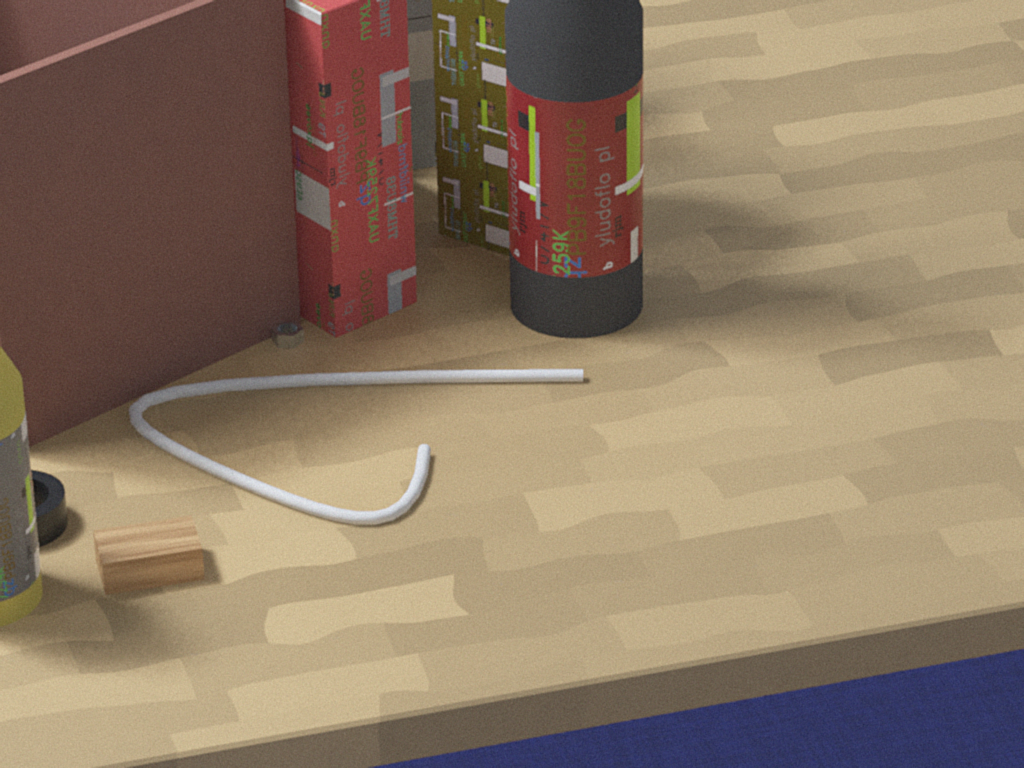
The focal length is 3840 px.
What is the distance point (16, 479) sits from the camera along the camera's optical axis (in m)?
1.91

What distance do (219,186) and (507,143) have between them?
0.16 meters

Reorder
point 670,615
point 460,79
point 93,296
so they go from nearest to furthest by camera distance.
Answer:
point 670,615 < point 93,296 < point 460,79

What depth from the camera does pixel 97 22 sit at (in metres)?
2.22

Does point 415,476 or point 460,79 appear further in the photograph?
point 460,79

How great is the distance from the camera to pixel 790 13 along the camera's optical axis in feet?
8.24

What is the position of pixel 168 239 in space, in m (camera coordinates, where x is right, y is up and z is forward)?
(-0.187, 0.079, 2.090)

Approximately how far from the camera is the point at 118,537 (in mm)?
1970

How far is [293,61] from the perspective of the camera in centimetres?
210.2

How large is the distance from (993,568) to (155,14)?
1.894 feet

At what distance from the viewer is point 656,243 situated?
7.409 feet

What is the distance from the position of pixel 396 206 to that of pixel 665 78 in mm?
333

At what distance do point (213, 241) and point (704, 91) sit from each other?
0.43 metres

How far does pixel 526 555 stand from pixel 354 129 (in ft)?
0.92

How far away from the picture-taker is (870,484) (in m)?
2.04

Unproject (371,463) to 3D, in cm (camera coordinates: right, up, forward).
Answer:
(-7.5, -4.3, 206.2)

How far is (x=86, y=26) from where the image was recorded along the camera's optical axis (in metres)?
2.23

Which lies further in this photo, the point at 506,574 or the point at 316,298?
the point at 316,298

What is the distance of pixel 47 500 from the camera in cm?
200.2

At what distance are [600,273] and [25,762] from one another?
0.48 meters

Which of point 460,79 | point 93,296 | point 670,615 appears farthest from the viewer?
point 460,79

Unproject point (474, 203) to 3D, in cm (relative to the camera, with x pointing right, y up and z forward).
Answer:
(-2.2, 10.5, 224.4)

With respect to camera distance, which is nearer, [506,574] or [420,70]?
[506,574]
